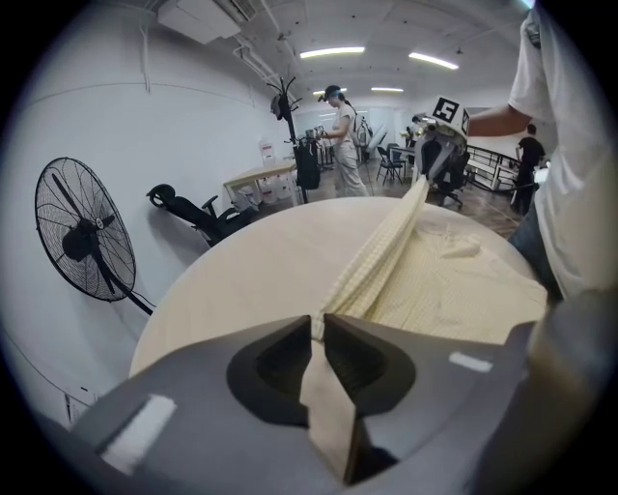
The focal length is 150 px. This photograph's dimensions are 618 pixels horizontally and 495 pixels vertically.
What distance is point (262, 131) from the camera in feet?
9.261

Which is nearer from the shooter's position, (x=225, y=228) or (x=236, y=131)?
(x=225, y=228)

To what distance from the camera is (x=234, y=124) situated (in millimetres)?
1847

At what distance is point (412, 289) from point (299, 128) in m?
6.134

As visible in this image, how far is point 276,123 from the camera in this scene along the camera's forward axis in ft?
11.686

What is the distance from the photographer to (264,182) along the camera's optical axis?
2.654 m

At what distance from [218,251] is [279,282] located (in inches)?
10.17

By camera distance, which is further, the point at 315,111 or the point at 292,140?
the point at 315,111

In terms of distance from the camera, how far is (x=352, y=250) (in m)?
0.307

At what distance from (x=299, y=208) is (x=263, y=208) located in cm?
237.3

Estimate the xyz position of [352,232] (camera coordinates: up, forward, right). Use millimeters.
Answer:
(32, 359, 100)

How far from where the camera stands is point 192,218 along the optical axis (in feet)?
3.222

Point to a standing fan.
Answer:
(81, 232)

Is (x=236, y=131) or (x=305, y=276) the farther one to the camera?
(x=236, y=131)

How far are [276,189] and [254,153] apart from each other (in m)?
0.882

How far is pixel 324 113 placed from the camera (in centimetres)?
415.6

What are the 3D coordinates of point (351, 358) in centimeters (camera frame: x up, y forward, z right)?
(-7.0, 7.4, 2.3)

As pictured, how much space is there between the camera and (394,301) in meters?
0.193
